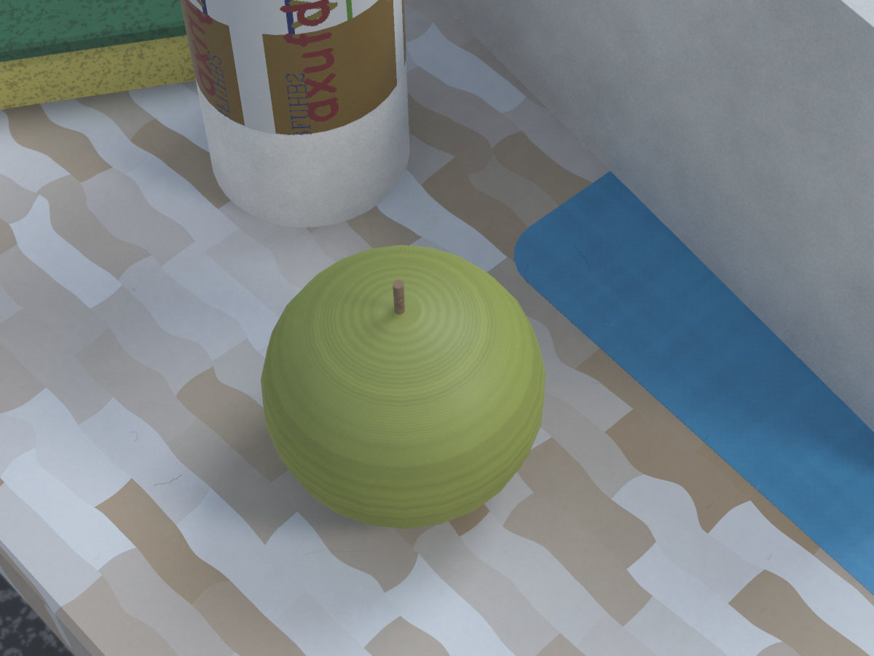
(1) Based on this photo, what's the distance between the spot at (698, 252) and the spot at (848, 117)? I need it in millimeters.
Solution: roughly 97mm
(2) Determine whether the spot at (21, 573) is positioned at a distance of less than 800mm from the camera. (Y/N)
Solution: Y
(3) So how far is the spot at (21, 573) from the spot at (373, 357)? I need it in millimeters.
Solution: roughly 114mm
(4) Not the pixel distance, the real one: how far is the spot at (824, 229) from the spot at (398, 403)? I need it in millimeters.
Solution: roughly 119mm
